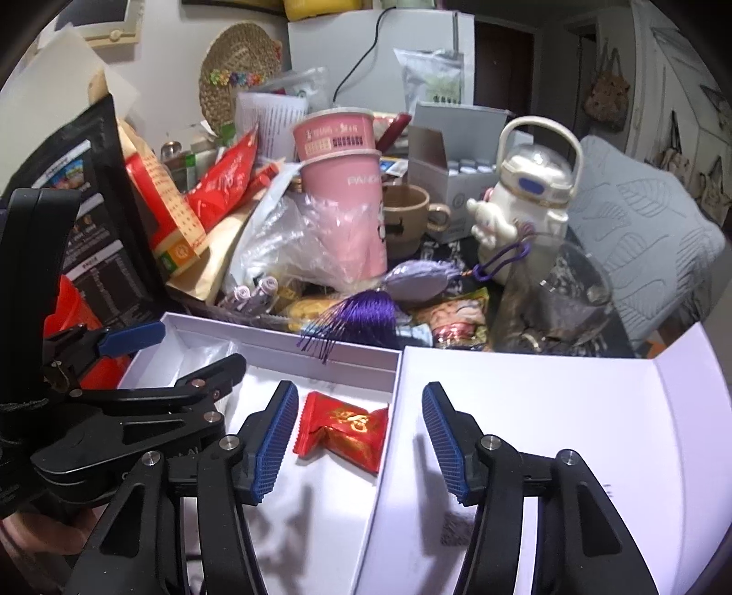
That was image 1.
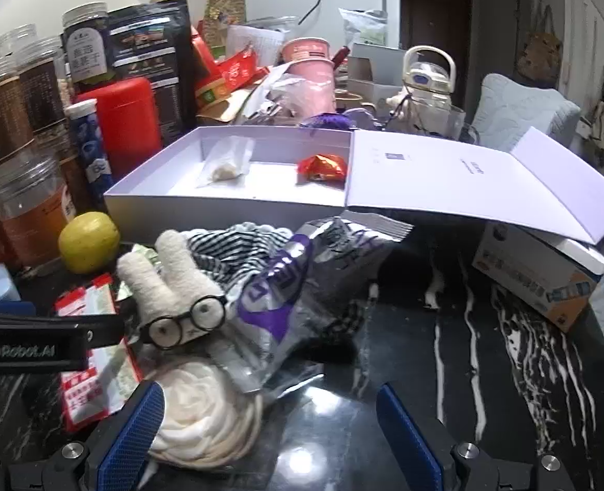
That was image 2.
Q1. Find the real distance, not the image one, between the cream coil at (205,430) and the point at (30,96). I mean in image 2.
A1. 35 centimetres

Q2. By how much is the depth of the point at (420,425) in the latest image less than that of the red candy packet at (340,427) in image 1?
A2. 9 centimetres

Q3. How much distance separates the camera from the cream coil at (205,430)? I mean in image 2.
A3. 13 centimetres

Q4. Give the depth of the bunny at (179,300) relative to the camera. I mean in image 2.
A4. 16 centimetres

